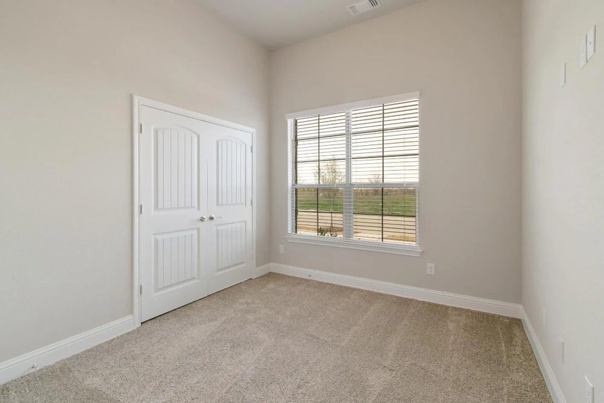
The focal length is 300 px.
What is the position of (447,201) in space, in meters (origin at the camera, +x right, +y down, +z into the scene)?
(1.57, 0.00, 3.20)

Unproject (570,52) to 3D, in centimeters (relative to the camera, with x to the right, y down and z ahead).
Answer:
(136, -76, 151)

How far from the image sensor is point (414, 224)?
342 cm

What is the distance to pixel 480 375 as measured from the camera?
6.48 ft

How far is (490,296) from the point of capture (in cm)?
299

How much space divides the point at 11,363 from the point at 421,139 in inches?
155

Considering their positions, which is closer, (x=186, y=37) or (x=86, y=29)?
(x=86, y=29)

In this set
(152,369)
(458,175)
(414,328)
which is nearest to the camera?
(152,369)

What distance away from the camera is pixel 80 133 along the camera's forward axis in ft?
7.67

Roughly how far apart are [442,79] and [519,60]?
2.19 ft

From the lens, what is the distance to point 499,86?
290cm

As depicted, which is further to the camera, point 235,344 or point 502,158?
point 502,158

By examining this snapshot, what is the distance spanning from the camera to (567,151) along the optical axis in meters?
1.56

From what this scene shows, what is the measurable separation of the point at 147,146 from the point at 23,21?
1143 millimetres

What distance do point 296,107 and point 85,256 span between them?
3.05 metres

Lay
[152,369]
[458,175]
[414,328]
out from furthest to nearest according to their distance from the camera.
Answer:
[458,175] > [414,328] > [152,369]

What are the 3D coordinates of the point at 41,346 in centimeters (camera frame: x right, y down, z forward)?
(-186, 104, 213)

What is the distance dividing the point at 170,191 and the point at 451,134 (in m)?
2.99

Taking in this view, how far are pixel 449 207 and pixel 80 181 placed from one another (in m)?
3.44

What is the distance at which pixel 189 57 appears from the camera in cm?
323

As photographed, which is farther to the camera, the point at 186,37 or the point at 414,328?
the point at 186,37

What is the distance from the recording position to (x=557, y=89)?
174 cm

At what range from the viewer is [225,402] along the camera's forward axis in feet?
5.70
